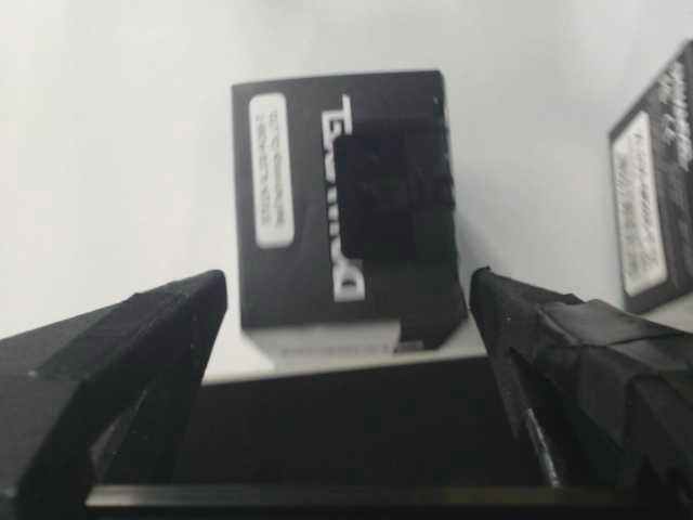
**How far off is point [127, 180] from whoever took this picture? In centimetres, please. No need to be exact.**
22 cm

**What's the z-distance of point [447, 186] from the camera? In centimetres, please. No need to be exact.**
16 cm

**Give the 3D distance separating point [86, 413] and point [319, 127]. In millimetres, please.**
94 mm

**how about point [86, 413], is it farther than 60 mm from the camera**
Yes

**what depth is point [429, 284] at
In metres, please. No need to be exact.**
0.15 m

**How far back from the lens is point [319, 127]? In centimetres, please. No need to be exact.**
16 cm

